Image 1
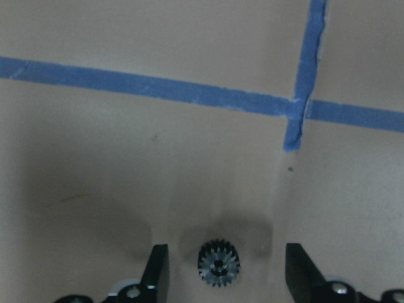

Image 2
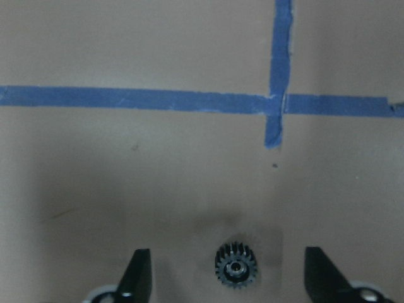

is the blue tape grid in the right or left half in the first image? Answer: right
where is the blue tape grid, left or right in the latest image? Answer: right
